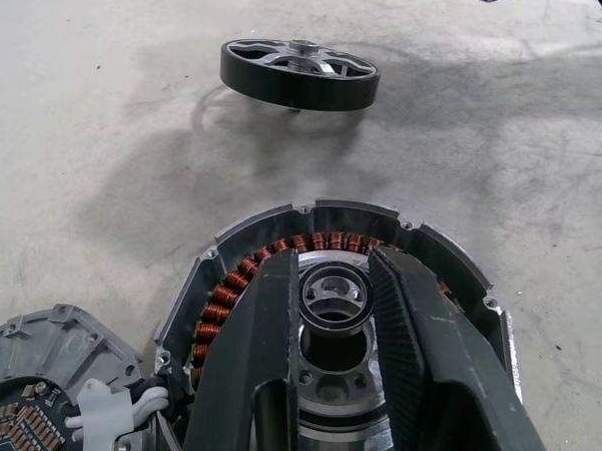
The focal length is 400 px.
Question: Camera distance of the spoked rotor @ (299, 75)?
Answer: 0.174 m

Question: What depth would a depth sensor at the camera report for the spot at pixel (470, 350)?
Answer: 0.063 m

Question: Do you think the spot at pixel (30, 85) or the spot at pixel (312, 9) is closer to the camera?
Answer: the spot at pixel (30, 85)

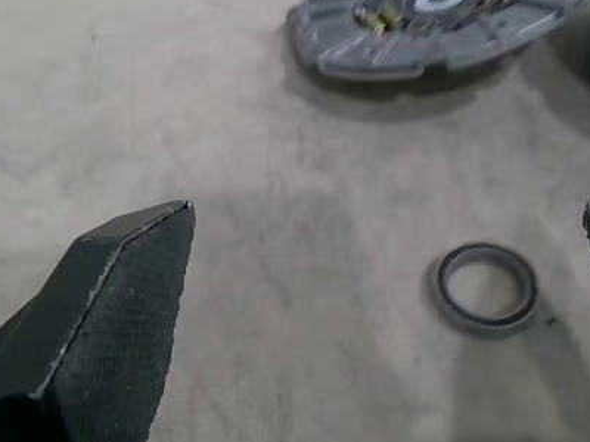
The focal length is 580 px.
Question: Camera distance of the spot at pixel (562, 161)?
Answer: 0.134 m

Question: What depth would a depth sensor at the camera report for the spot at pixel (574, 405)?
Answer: 0.098 m

